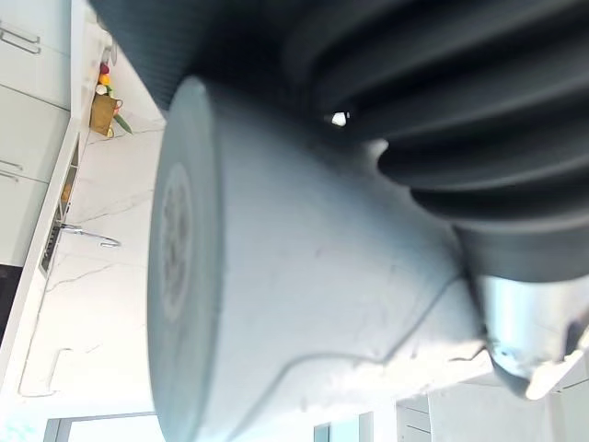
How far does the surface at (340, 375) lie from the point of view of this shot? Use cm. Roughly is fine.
6cm
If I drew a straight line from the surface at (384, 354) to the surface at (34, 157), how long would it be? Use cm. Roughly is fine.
134cm
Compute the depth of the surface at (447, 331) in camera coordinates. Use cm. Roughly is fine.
7cm
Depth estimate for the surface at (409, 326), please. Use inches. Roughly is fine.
3in
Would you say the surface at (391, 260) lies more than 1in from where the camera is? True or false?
true
